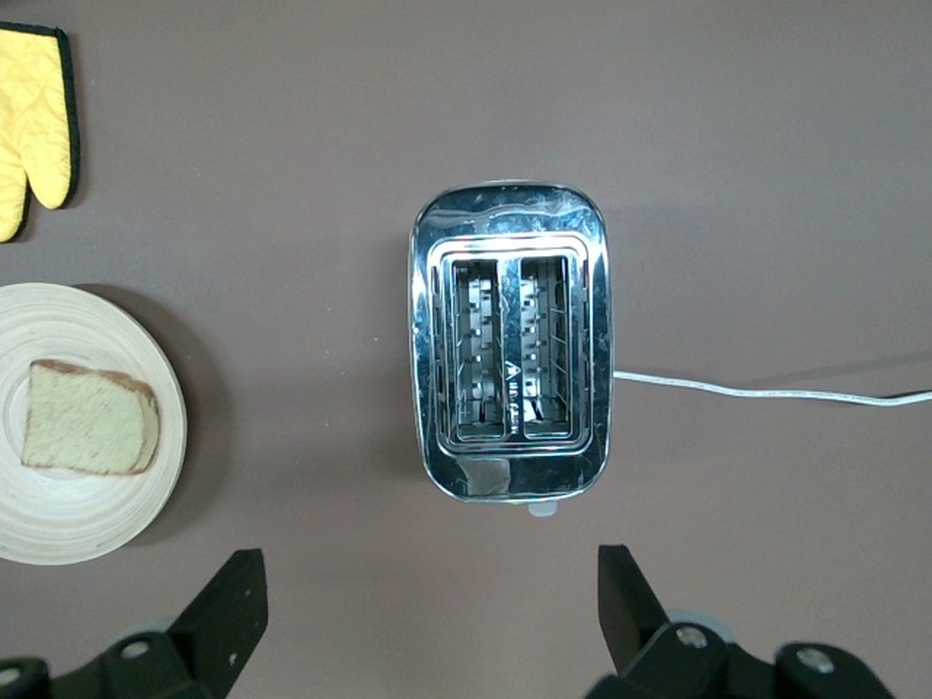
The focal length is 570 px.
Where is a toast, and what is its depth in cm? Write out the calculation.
Position in the image: (92, 418)
Edge pixels: (85, 474), (98, 370)
Apparent size = sqrt((98 - 85)^2 + (474 - 370)^2) = 105 px
Actual size ≈ 12.0 cm
Depth = focal length * actual size / apparent size = 570 * 12.0 / 105 = 65.1 cm
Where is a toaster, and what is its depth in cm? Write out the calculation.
Position in the image: (508, 357)
Edge pixels: (505, 182), (517, 502)
Apparent size = sqrt((517 - 505)^2 + (502 - 182)^2) = 320 px
Actual size ≈ 24.8 cm
Depth = focal length * actual size / apparent size = 570 * 24.8 / 320 = 44.2 cm
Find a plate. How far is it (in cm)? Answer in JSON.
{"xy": [58, 517], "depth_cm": 62.6}
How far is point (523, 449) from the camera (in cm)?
44.0
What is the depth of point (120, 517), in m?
0.616
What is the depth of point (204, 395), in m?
0.632
